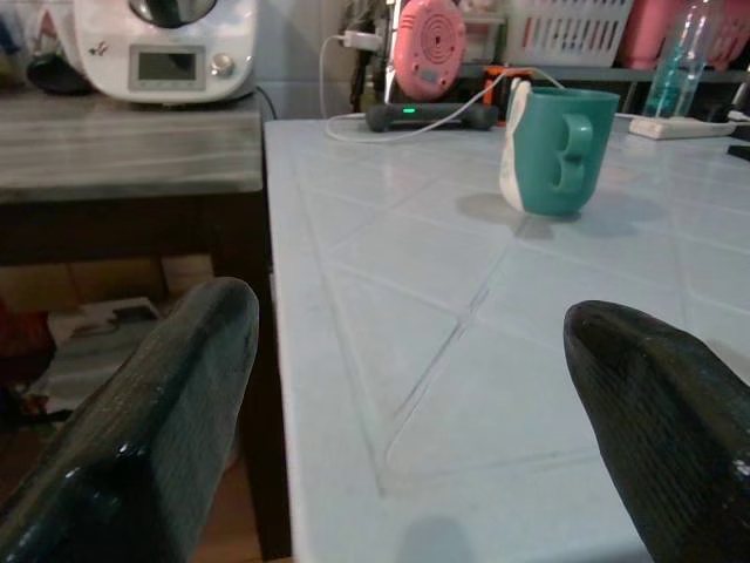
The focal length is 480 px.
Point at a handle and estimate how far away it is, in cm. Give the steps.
Location: (579, 123)
Opposite edges: (568, 193), (579, 114)
Size in pixels = √((579 - 568)² + (193 - 114)²) = 80 px
Physical size ≈ 5.5 cm
Distance = focal length · physical size / size in pixels = 480 · 5.5 / 80 = 33.0 cm
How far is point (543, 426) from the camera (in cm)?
18.6
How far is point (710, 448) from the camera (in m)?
0.060
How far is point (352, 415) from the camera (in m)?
0.189
